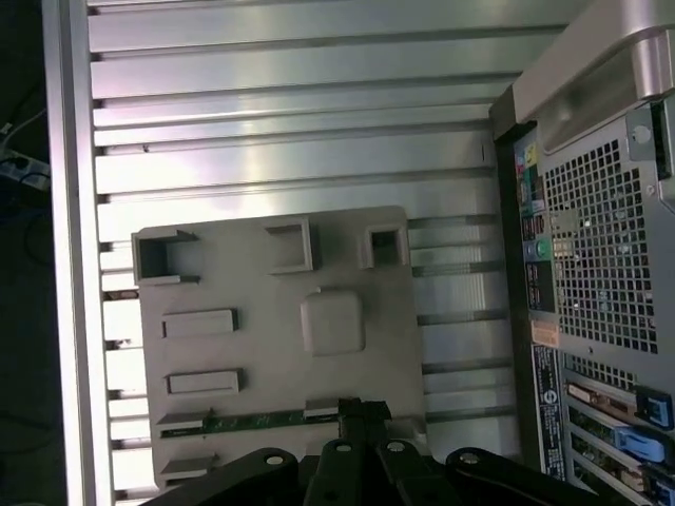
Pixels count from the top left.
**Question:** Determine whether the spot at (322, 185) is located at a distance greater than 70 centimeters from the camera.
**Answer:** no

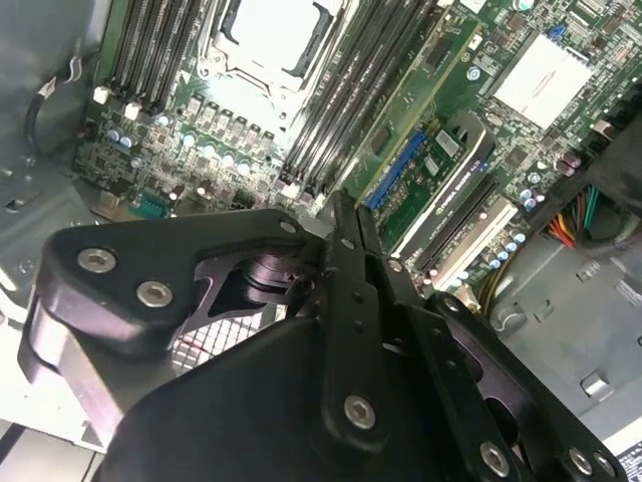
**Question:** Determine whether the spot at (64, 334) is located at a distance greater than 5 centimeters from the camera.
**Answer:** yes

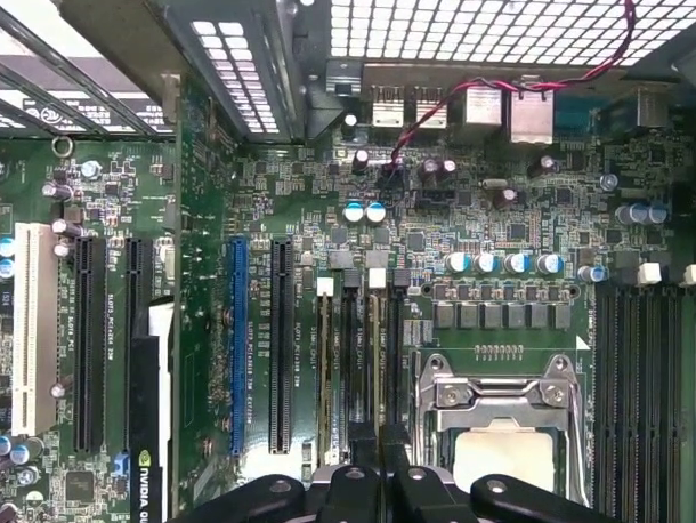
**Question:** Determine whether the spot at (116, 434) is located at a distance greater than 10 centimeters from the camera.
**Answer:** yes

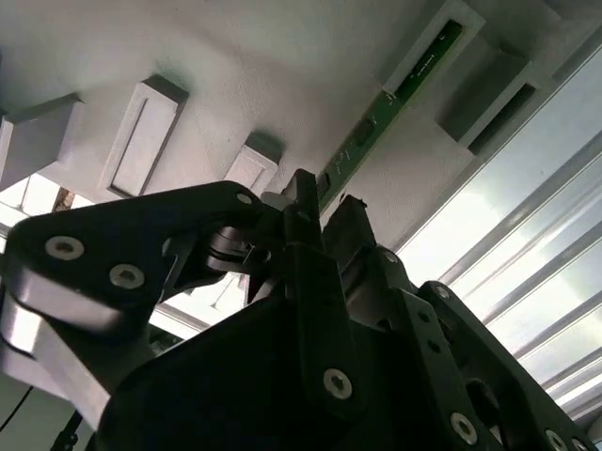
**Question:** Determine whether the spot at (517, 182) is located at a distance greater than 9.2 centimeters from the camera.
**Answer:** yes

